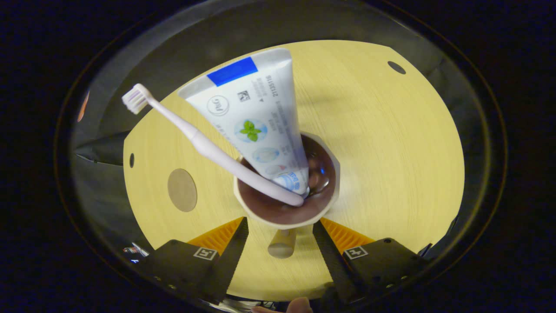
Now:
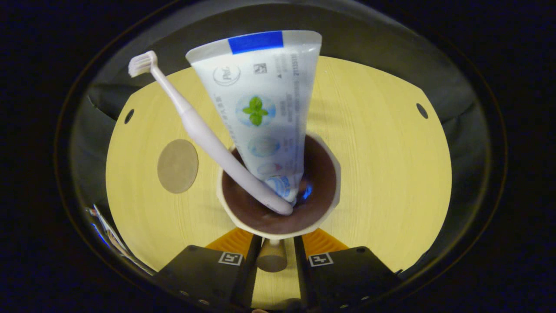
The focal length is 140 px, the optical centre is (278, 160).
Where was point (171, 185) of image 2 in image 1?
[183, 206]
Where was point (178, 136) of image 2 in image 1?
[175, 166]
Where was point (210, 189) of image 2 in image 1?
[211, 202]
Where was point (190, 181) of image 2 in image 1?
[196, 200]
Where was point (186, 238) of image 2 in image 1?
hidden
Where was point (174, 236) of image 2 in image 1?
hidden
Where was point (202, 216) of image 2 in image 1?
[214, 226]
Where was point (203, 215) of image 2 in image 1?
[214, 225]
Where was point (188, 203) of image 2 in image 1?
[200, 218]
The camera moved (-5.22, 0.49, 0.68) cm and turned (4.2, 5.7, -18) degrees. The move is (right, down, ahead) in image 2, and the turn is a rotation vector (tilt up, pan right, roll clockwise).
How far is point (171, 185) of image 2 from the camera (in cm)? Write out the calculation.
Same point in image 1: (183, 206)
Lens distortion: too large to triangulate
Depth ≈ 17.6 cm
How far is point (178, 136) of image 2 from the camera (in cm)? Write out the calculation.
Same point in image 1: (175, 166)
Lens distortion: too large to triangulate
Depth ≈ 20.1 cm
